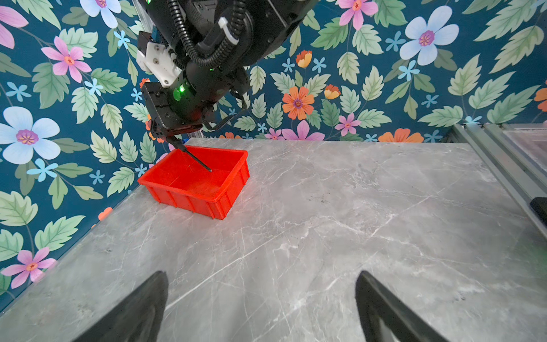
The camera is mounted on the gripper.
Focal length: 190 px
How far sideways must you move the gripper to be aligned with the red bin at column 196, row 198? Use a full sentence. Laterally, the red bin lies away from the gripper tips by 11.0 centimeters to the left.
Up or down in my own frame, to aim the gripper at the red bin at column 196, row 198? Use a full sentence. In the gripper's own frame, pointing straight at the red bin at column 196, row 198 requires the gripper to move down.
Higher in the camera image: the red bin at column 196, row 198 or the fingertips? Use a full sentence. In the camera image, the red bin at column 196, row 198 appears higher than the fingertips.
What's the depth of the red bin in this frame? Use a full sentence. The camera sees the red bin at a depth of 32.6 centimeters.
